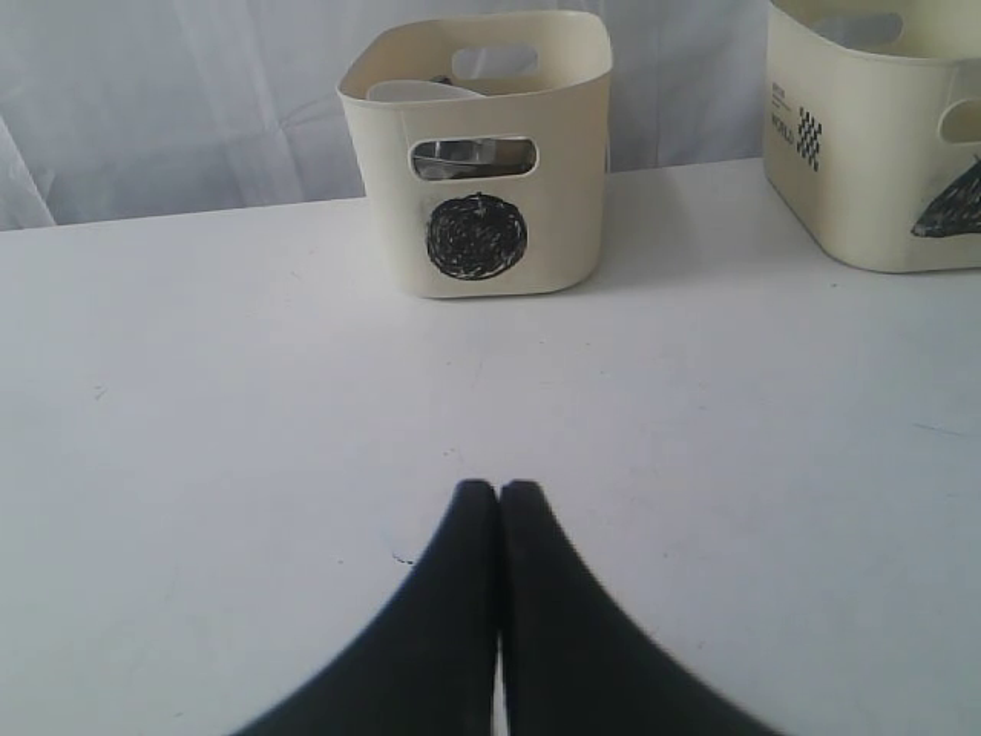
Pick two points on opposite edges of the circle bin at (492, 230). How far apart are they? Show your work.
Actual span ≈ 15.8 cm
Edge pixels: (358, 162), (606, 148)
Span in pixels = √((606 − 358)² + (162 − 148)²) = 248 px
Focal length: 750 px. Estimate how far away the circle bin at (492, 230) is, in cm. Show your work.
Distance = focal length × actual span ÷ span in pixels = 750 × 15.8 ÷ 248 = 47.8 cm
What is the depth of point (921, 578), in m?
0.303
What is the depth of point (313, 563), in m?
0.338
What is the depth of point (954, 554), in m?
0.312
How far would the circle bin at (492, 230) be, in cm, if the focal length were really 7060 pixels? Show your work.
Distance = focal length × actual span ÷ span in pixels = 7060 × 15.8 ÷ 248 = 449.8 cm
